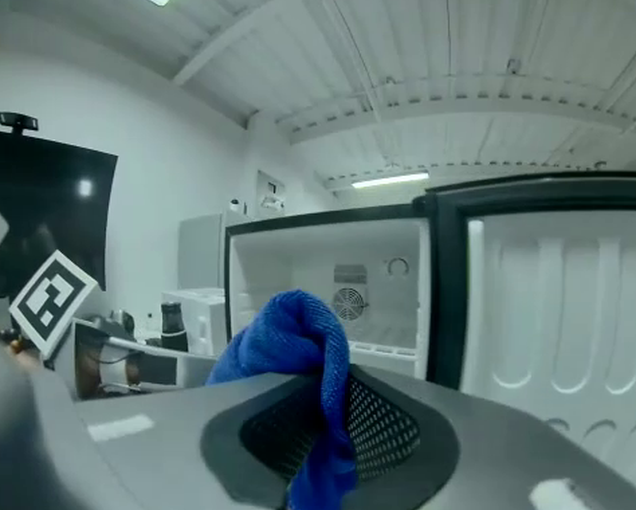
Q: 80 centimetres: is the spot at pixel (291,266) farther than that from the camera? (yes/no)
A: No
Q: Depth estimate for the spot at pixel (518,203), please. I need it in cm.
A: 12.9 centimetres
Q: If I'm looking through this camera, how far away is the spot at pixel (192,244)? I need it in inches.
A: 57.0 inches
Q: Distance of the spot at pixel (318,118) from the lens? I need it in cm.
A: 233.4 centimetres
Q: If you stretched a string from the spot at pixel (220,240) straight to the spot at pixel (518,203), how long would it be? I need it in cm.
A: 144.4 centimetres
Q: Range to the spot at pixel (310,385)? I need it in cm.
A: 8.8 centimetres
